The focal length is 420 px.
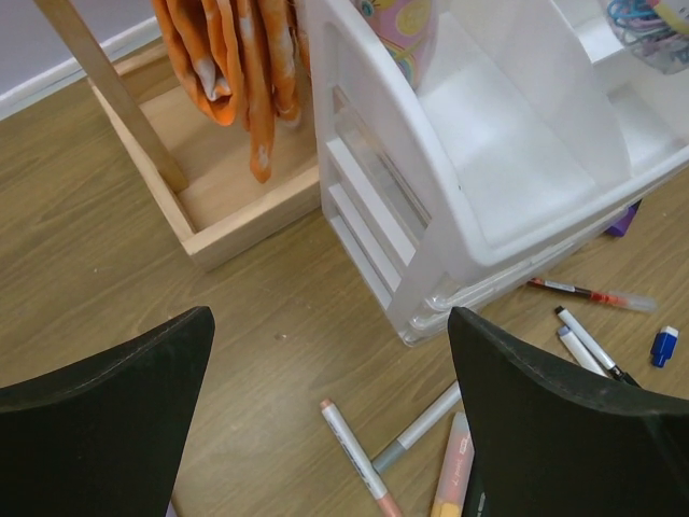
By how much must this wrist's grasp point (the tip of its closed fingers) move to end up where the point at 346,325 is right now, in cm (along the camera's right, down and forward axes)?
(0.5, 4.1, 25.9)

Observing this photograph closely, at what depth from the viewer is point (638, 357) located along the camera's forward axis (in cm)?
40.2

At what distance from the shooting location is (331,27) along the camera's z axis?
0.684 ft

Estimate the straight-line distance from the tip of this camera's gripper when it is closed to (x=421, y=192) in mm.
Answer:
95

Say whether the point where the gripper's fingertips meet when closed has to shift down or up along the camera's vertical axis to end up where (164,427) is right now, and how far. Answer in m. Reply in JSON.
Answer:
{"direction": "down", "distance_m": 0.025}

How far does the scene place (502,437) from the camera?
0.100 meters

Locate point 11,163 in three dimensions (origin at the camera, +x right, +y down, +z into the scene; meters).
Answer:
(-0.372, -0.111, 0.461)

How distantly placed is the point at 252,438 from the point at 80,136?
385mm

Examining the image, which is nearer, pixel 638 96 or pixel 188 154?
pixel 638 96

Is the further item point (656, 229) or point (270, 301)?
point (656, 229)

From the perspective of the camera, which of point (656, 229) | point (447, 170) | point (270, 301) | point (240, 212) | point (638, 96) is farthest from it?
point (656, 229)

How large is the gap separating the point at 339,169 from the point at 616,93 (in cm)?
18.0

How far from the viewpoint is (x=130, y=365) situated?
0.310ft

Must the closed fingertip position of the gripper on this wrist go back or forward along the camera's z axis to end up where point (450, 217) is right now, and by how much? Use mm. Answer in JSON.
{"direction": "forward", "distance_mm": 38}

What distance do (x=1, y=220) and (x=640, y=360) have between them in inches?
26.07

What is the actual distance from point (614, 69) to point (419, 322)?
203 millimetres

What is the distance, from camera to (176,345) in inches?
4.68

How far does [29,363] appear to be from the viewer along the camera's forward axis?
392 mm

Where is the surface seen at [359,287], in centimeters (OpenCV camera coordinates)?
(1.2, 2.3, 42.1)

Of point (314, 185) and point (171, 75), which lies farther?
point (171, 75)

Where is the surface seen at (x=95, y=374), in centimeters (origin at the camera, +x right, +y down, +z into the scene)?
(-5.3, 2.3, 8.7)

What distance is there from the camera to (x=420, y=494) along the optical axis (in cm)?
36.2

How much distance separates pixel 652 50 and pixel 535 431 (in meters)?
0.145

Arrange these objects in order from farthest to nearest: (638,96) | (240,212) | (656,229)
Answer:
(656,229) > (240,212) > (638,96)

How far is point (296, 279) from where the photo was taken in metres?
0.423

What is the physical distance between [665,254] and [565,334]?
0.151 meters

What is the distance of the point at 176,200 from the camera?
0.405 meters
